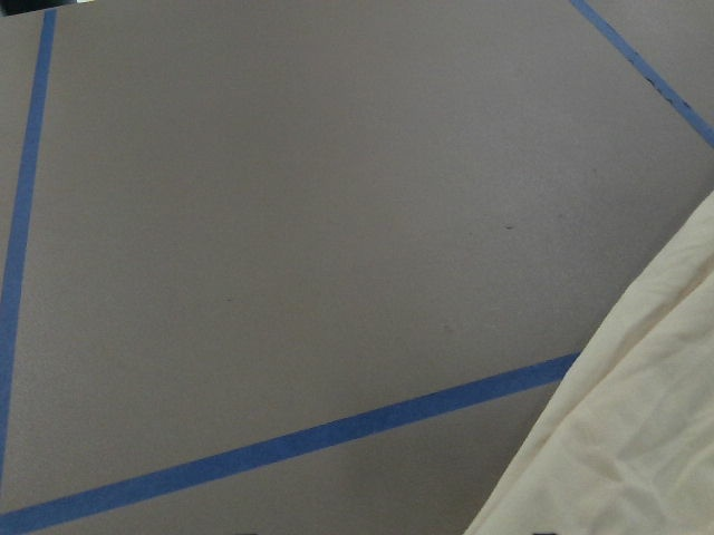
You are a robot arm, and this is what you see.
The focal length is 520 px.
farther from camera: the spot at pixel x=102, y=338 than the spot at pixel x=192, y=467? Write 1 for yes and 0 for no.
1
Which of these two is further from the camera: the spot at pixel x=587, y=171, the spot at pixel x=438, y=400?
spot at pixel x=587, y=171
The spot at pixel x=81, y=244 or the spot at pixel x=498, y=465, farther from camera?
spot at pixel x=81, y=244
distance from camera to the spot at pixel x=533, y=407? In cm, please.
22.5
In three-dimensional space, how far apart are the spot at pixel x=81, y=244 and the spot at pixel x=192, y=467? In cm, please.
14.4
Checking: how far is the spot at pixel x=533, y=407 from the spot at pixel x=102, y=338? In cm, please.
20.3
